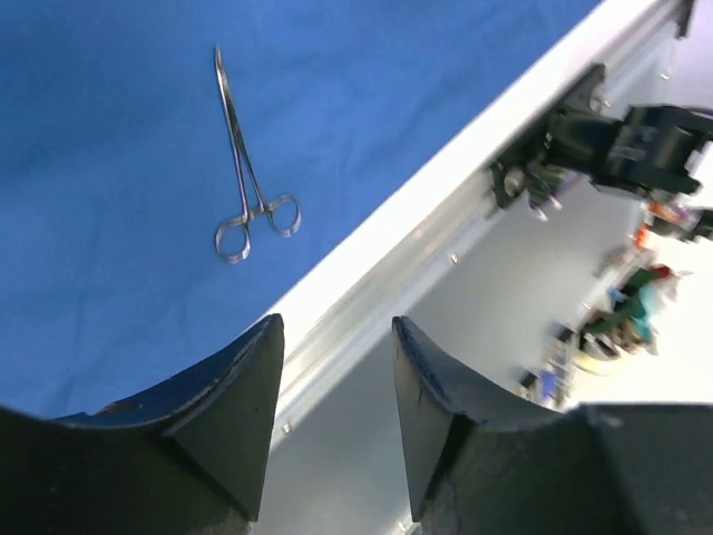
Q1. So how far is the point at [562, 265] from the point at [81, 200], in cm? Roughly is fine. Just the number.
A1. 66

Q2. So how far is the point at [478, 388] from the point at [98, 185], in cm? Roughly is fine. Just the number.
A2. 21

Q3. So how far is the point at [218, 474] from the point at [568, 269], in cm? Roughly is fine. Just the number.
A3. 74

Q4. distance camera the point at [218, 474]
Report lengths in cm. Roughly is fine. Just the number.
A4. 8

Q5. Please tell me whether the point at [478, 388] or the point at [160, 56] is farther from the camera.
A5. point at [160, 56]

Q6. distance camera the point at [98, 185]
Report lengths in cm. Roughly is fine. Just the number.
A6. 21

